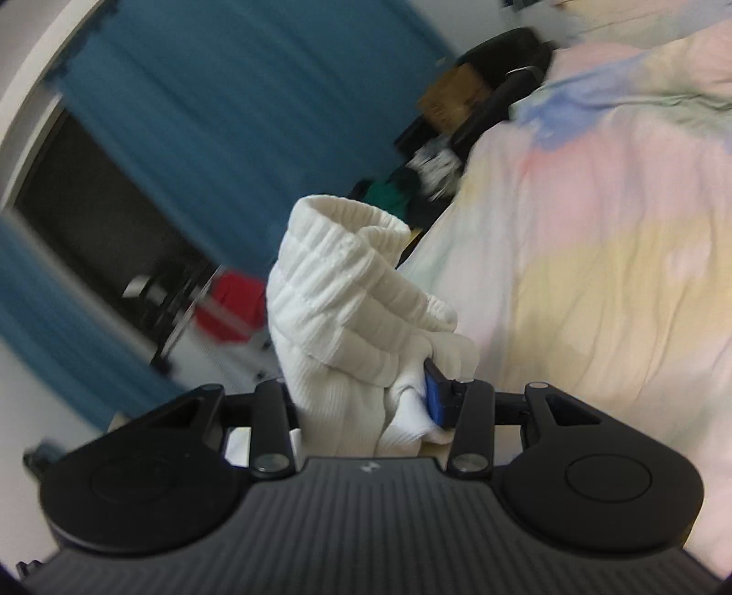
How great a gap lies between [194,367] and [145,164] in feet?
3.744

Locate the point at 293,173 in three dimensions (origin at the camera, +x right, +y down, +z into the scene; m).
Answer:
(-0.371, -0.535, 1.497)

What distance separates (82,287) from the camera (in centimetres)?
141.8

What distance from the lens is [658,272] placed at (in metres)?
0.282

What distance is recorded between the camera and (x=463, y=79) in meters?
1.224

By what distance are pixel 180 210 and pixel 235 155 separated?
360 millimetres

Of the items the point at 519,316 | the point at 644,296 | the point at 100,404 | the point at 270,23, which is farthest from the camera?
the point at 100,404

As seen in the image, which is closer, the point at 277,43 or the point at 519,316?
the point at 519,316

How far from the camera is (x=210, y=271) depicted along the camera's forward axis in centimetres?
134.2

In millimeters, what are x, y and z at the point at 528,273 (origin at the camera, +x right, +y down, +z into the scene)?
(216, -21, 440)

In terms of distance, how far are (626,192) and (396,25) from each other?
1.538m

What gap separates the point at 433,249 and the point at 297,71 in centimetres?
124.4

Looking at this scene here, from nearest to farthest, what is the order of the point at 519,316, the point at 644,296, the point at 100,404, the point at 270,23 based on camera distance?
the point at 644,296 < the point at 519,316 < the point at 270,23 < the point at 100,404

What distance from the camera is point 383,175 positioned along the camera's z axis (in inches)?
62.88

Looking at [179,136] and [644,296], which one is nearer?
[644,296]

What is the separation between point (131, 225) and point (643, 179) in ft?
6.706

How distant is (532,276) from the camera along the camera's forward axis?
43.1cm

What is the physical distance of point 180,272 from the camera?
120.2 cm

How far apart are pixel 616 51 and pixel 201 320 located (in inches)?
61.90

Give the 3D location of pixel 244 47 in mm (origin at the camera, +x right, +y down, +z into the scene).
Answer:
(-595, -1111, 1198)

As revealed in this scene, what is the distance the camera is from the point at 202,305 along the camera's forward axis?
4.015 feet

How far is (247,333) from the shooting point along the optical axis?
1.358 metres

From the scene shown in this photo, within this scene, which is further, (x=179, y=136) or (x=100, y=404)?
(x=100, y=404)
